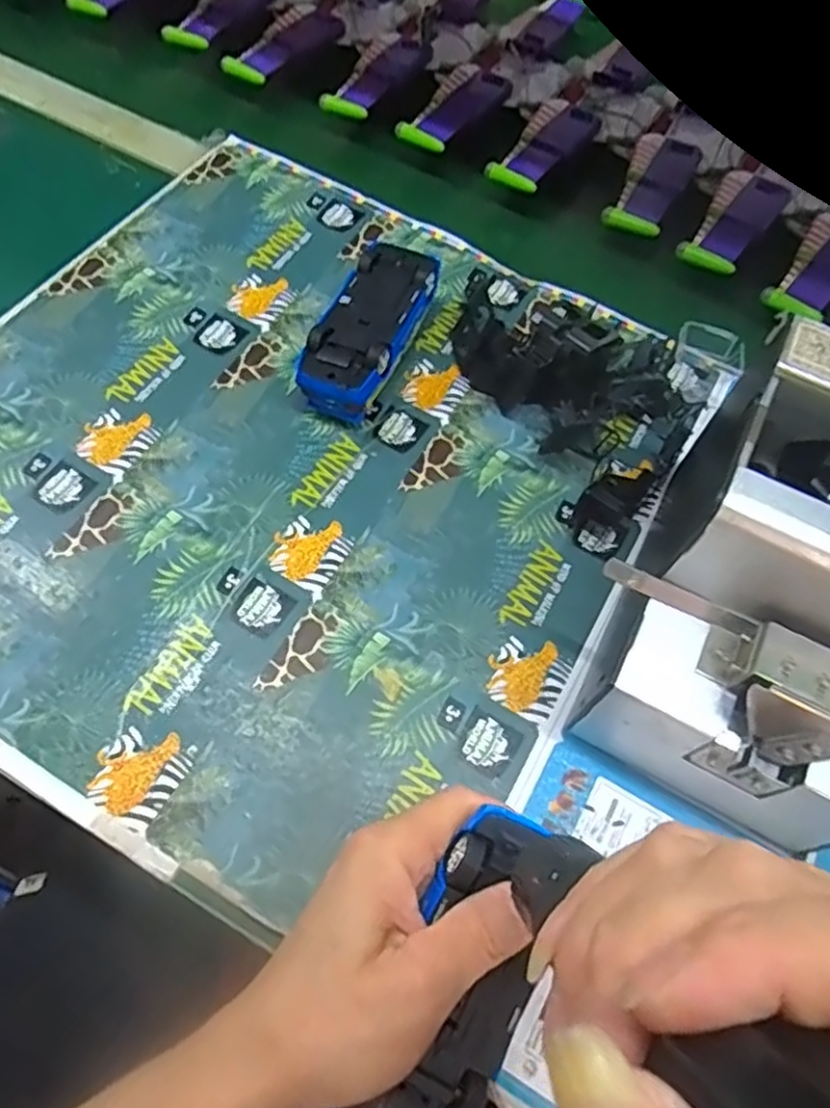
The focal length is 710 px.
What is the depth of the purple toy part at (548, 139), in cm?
56.5
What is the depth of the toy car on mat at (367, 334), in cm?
45.6
